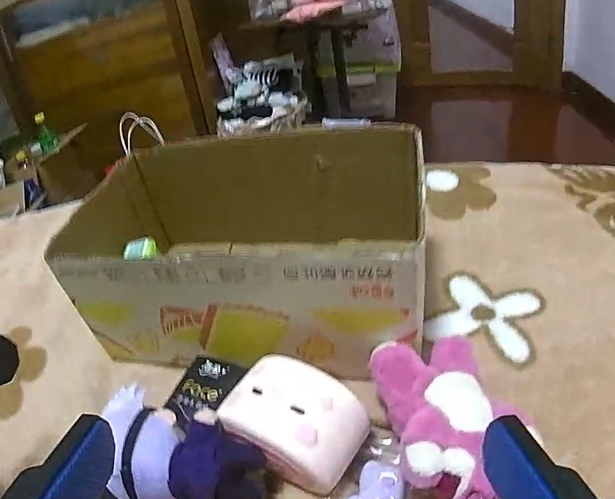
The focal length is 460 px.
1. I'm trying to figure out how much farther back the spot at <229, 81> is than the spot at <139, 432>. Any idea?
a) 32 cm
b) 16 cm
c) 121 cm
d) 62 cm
c
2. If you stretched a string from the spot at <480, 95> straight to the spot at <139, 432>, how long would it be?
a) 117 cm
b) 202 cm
b
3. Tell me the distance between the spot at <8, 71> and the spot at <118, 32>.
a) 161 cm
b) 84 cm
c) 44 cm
c
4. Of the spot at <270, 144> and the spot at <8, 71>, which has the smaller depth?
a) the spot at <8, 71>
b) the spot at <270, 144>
b
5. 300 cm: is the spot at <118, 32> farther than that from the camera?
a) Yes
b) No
b
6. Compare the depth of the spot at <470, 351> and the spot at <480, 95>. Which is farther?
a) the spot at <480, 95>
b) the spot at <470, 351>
a
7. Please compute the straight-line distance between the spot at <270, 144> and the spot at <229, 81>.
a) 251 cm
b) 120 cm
b
